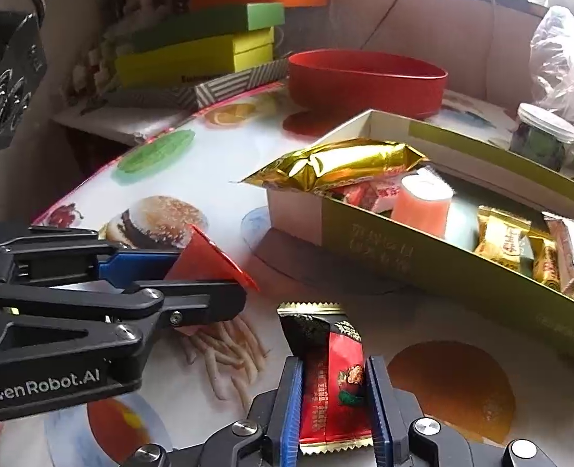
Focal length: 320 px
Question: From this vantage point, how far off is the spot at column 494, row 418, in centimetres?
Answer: 10.0 cm

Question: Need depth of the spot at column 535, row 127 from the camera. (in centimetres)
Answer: 24.5 cm

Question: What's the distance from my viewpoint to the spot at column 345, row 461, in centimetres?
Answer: 9.9 cm

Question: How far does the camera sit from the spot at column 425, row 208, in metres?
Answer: 0.151 m

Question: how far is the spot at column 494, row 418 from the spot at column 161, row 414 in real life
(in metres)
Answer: 0.150 m

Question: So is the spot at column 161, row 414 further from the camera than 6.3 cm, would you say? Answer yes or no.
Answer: yes

